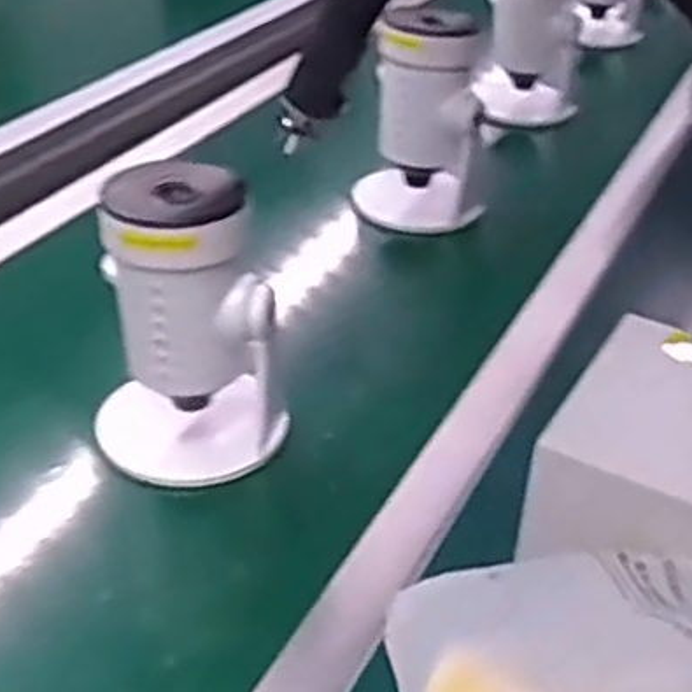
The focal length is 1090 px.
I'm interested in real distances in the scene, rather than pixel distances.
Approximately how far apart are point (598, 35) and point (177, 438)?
35.29 inches

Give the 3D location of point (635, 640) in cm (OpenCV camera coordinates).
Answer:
(13.6, 13.8, 50.4)

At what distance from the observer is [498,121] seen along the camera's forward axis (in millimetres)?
1212

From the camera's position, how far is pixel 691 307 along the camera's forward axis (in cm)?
117.5

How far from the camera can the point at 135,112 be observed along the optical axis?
0.86 meters

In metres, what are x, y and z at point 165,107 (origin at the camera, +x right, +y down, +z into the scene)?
(-0.139, -0.184, 0.851)

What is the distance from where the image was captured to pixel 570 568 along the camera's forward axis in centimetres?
54.0

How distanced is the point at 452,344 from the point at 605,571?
0.50 metres

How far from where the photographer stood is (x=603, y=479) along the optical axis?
56.8 cm

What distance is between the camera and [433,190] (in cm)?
97.9

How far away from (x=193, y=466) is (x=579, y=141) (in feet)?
2.39

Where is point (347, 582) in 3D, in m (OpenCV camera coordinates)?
(0.001, 0.134, 0.621)

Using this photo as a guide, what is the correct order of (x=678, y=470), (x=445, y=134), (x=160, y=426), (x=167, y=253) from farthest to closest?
(x=445, y=134), (x=160, y=426), (x=167, y=253), (x=678, y=470)

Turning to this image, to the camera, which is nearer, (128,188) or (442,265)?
(128,188)

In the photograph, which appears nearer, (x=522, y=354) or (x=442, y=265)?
(x=522, y=354)

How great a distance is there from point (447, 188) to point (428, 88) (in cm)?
9.8

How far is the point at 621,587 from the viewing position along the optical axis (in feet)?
1.72

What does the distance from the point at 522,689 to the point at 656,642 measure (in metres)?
0.07

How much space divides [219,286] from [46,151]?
0.956 feet

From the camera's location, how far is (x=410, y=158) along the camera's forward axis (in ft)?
3.18

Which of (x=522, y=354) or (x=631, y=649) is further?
(x=522, y=354)

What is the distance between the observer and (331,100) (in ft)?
1.97

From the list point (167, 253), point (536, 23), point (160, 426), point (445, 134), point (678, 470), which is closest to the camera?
point (678, 470)
